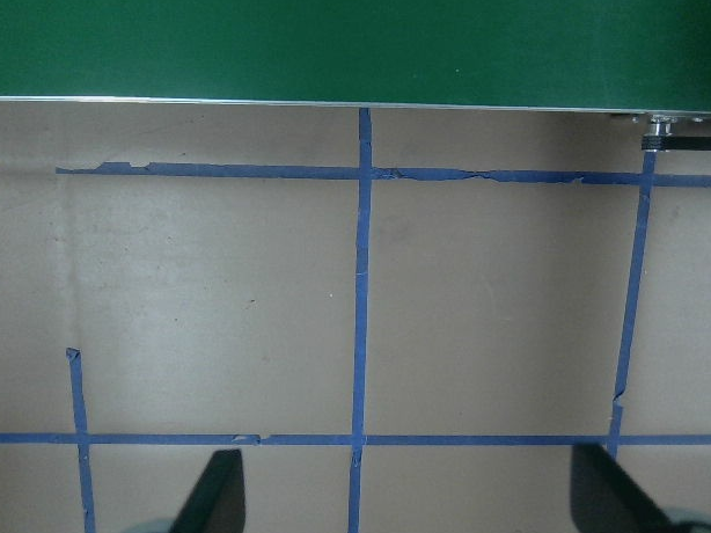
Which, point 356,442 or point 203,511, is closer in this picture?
point 203,511

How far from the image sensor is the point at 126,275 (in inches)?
18.18

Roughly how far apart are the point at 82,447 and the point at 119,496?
0.191 ft

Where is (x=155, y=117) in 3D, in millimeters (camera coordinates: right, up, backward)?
(-161, 120, -435)

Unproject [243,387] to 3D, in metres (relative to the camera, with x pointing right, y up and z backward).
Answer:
(-0.100, -0.109, -0.485)

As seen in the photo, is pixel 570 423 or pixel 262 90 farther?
pixel 570 423

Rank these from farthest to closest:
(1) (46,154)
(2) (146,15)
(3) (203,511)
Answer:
(1) (46,154)
(2) (146,15)
(3) (203,511)

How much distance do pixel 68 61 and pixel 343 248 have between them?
239 millimetres

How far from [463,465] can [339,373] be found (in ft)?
0.489

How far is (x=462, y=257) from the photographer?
1.519 feet

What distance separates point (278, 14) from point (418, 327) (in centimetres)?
27.4

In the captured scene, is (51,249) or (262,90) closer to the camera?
(262,90)

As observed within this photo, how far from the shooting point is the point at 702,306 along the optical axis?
1.563ft

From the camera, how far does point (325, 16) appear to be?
355mm

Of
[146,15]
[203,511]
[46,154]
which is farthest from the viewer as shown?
[46,154]

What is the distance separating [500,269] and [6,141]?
1.391 ft

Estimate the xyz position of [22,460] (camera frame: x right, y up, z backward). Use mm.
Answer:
(-306, -178, -497)

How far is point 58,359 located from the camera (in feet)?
1.565

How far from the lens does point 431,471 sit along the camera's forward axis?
50.5cm

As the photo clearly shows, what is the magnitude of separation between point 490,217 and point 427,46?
6.24 inches

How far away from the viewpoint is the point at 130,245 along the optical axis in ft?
1.497

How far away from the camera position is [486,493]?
511 millimetres

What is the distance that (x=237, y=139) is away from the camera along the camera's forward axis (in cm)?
43.9
